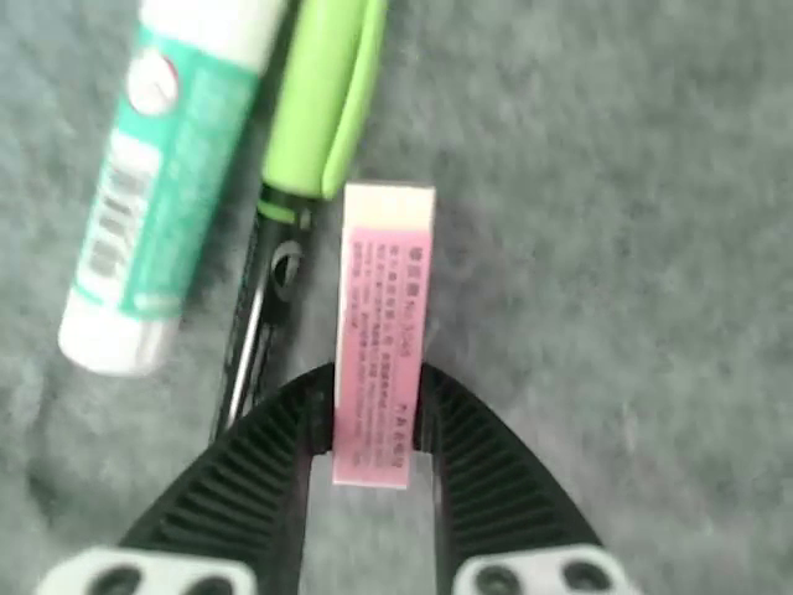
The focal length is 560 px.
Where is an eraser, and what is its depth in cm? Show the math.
Pixel: (384, 298)
Endpoints: (337, 332), (423, 338)
Size in pixels = √((423 - 337)² + (338 - 332)²) = 86 px
Physical size ≈ 1.7 cm
Depth = focal length · physical size / size in pixels = 560 · 1.7 / 86 = 11.1 cm
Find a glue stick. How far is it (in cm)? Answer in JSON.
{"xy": [155, 212], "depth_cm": 9.5}
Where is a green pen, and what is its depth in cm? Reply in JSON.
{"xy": [325, 99], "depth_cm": 9.6}
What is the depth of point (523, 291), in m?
0.12
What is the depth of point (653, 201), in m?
0.11
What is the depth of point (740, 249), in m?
0.12
